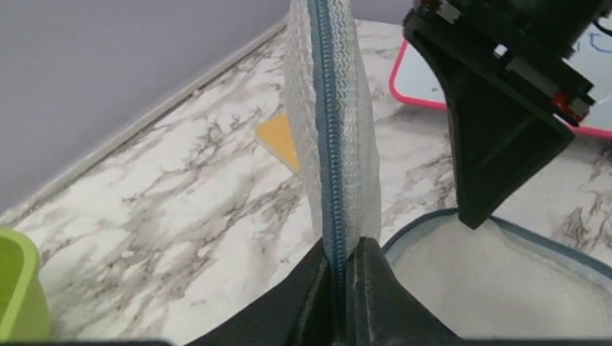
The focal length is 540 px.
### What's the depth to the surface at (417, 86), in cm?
57.4 cm

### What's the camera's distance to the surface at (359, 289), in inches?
4.0 in

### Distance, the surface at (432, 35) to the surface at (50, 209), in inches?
19.0 in

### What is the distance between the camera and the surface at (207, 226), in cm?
52.6 cm

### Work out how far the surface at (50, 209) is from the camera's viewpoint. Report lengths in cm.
59.5 cm

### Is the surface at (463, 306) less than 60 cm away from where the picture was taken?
yes

